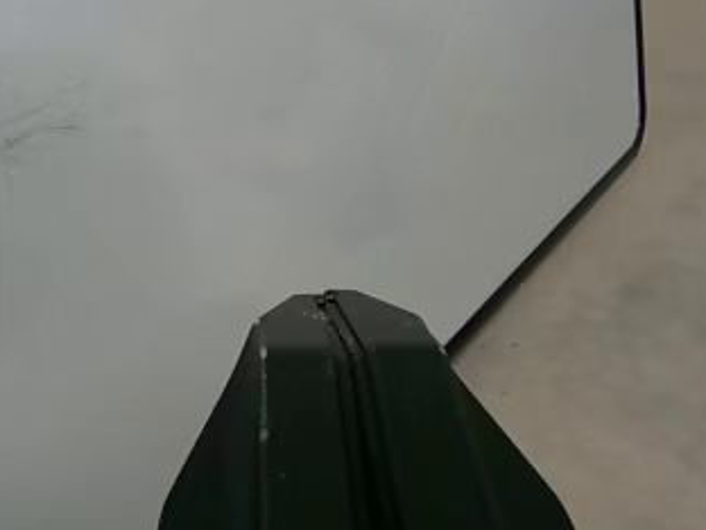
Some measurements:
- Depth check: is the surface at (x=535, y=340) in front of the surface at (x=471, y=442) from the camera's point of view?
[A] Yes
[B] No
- [B] No
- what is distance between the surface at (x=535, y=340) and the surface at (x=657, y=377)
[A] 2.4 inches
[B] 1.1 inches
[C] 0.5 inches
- [B] 1.1 inches
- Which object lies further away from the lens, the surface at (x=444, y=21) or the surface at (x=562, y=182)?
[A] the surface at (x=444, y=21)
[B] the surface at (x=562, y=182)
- [B] the surface at (x=562, y=182)
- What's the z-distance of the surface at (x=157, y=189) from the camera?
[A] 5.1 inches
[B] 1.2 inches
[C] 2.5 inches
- [A] 5.1 inches
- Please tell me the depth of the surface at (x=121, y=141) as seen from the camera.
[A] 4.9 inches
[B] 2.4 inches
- [A] 4.9 inches
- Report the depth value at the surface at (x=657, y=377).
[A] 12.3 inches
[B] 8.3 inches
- [B] 8.3 inches
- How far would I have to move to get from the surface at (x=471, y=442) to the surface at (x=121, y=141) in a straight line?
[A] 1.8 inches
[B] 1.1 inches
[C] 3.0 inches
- [C] 3.0 inches
